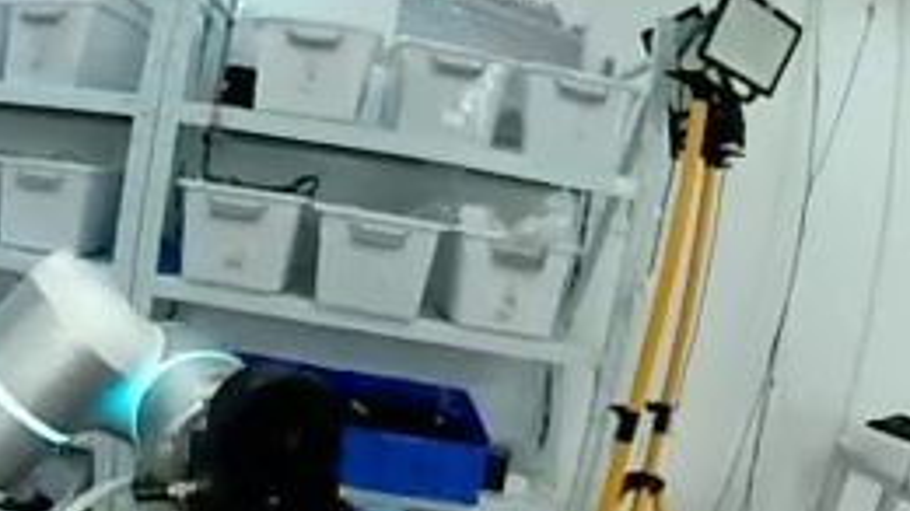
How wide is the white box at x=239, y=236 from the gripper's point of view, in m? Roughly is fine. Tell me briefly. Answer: I'd say 0.3 m.
